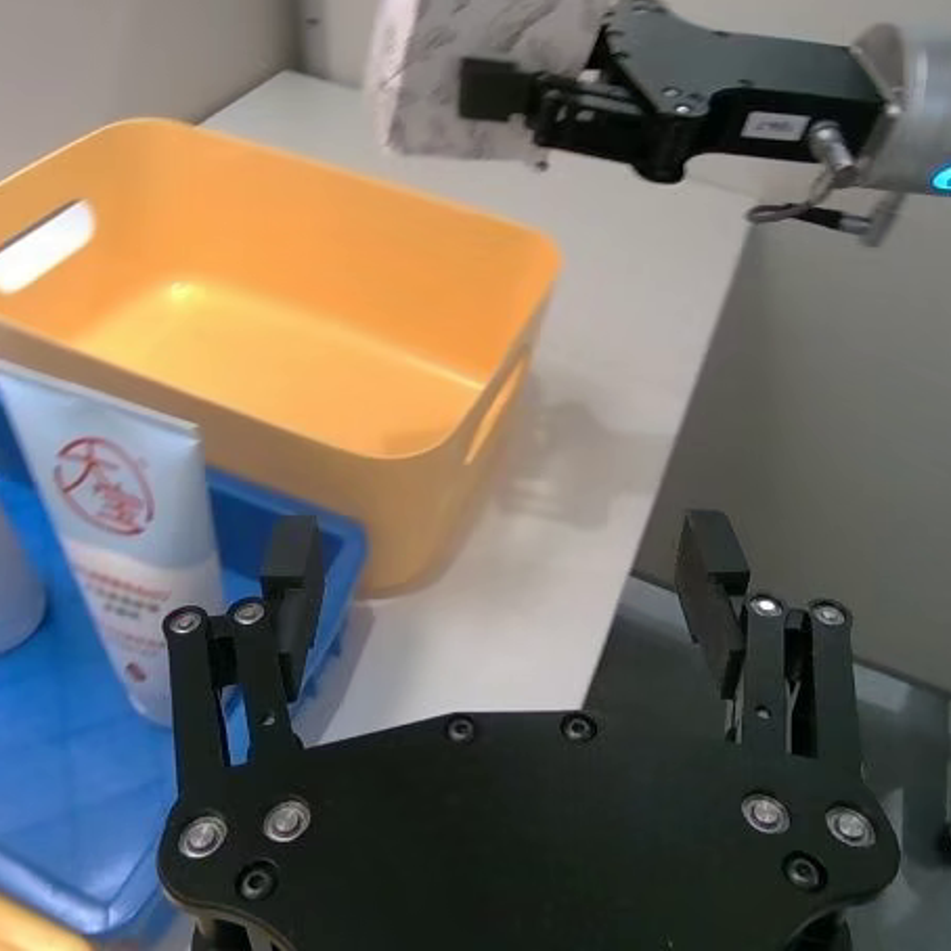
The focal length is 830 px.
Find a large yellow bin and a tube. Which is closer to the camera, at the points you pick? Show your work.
Large yellow bin: pixel (332, 317), depth ~ 57.4 cm
Tube: pixel (118, 468), depth ~ 27.0 cm
Comparison: 27.0 < 57.4
Answer: tube
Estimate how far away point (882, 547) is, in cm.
112.7
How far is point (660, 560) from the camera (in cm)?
131.6
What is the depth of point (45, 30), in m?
0.603
